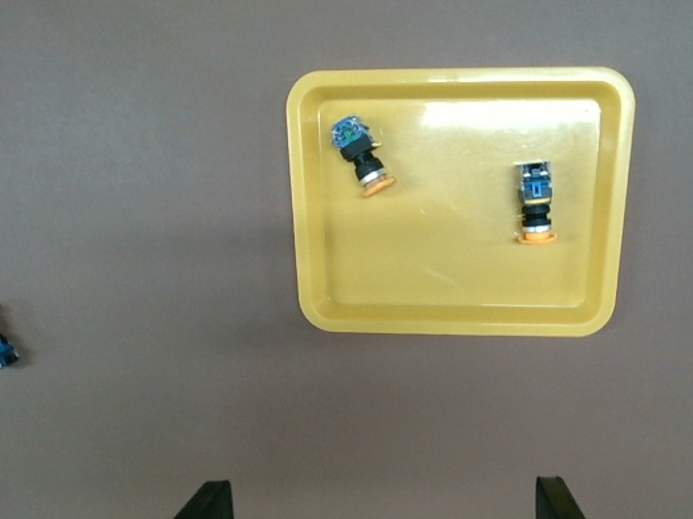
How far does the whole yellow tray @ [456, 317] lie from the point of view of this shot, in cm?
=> 55.2 cm or so.
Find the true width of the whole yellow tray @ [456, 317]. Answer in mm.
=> Roughly 331 mm.
